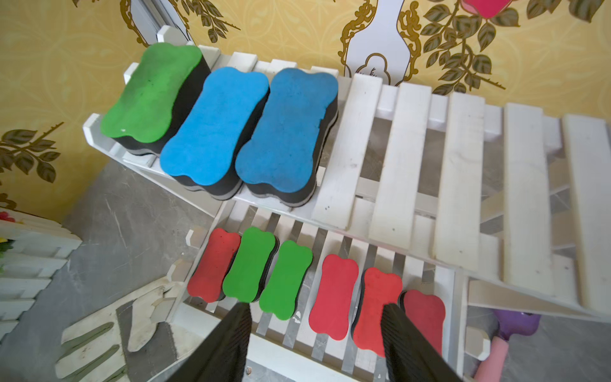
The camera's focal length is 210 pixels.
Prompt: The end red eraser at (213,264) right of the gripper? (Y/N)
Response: N

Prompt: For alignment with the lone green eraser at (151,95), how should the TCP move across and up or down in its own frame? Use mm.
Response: Left 95 millimeters / up 79 millimeters

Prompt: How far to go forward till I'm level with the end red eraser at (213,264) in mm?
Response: 114 millimeters

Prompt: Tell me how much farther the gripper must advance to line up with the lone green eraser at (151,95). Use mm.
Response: 72 millimeters

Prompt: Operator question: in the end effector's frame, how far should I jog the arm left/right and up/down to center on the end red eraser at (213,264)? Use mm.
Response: Left 109 millimeters / down 83 millimeters

